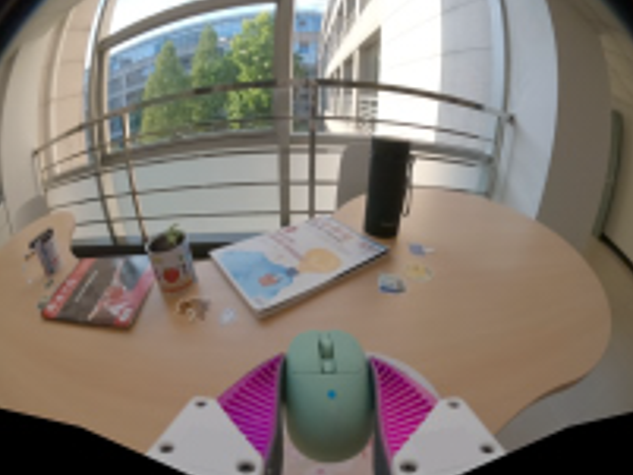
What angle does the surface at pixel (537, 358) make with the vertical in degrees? 90°
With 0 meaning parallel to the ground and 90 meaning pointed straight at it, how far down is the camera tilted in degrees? 28°
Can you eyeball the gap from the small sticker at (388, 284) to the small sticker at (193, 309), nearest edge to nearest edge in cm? 27.6 centimeters
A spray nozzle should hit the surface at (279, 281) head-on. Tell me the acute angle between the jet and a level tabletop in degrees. 89°
